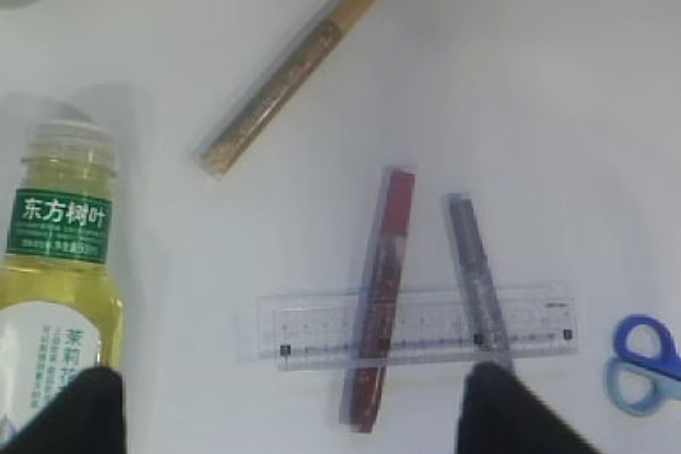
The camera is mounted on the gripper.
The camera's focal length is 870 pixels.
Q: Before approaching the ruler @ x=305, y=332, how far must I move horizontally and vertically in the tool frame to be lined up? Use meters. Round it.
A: In the gripper's frame, pointing the fingers straight at the ruler @ x=305, y=332 calls for a shift of 0.01 meters to the right and 0.14 meters down.
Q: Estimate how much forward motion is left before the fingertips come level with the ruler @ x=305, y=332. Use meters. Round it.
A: Along the gripper's pointing direction, the ruler @ x=305, y=332 lies ahead of the fingertips by 0.27 meters.
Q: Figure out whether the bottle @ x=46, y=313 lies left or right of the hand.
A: The bottle @ x=46, y=313 lies to the gripper's left.
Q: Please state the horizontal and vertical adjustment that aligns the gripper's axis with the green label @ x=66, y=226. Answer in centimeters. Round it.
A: The sideways and vertical offset from the gripper's axis to the green label @ x=66, y=226 is 9 centimeters to the left and 6 centimeters down.
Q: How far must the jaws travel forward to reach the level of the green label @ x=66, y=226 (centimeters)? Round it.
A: To be level with the green label @ x=66, y=226, the gripper must still advance 22 centimeters.
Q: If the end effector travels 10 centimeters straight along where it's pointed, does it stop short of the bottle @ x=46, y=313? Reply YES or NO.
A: YES
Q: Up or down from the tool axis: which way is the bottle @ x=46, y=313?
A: In the gripper's own frame, pointing straight at the bottle @ x=46, y=313 requires the gripper to move down.
